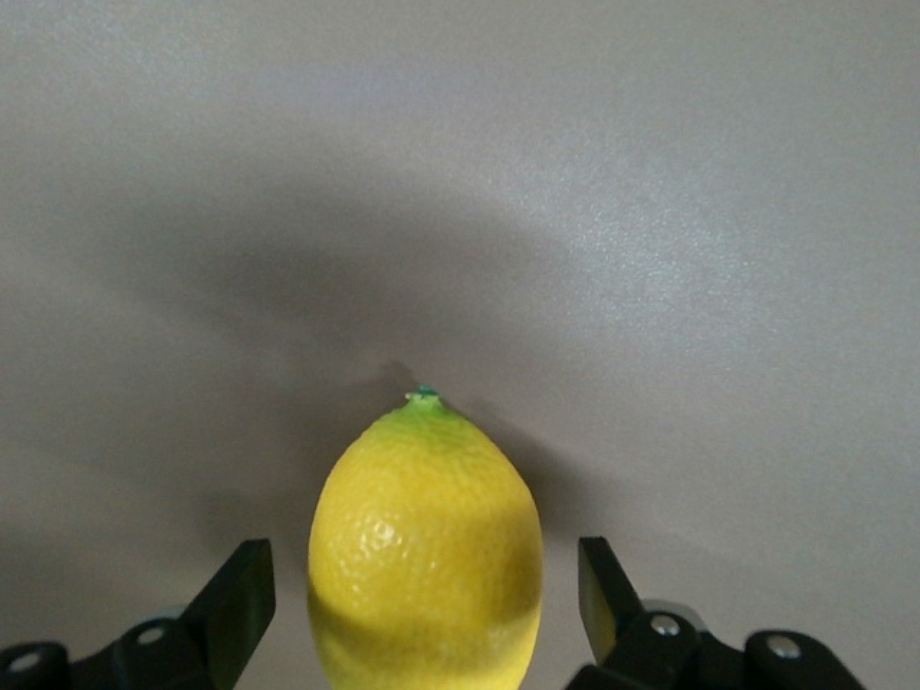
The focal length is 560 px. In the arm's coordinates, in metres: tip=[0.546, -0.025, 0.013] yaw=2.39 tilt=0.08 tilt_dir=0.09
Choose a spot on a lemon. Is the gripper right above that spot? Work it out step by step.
Lemon: at (427, 554)
Where the gripper would land: (427, 549)
Offset right in the image ≈ 0.006 m
Offset up in the image ≈ 0.022 m
Image right, in the arm's axes = (cos(yaw), sin(yaw)) = (cos(2.39), sin(2.39)) = (-0.731, 0.683)
Image up, in the arm's axes = (-sin(yaw), cos(yaw)) = (-0.683, -0.731)
Move = offset right · image right + offset up · image up = 0.006 · (-0.731, 0.683) + 0.022 · (-0.683, -0.731) = (-0.019, -0.012) m
Goal = tip + move = (0.546, -0.025) + (-0.019, -0.012) = (0.527, -0.037) m
Length of the move = √((-0.019)² + (-0.012)²) = 0.022 m
Lined up (within 0.02 m)? 0.022 ≥ 0.02, so no
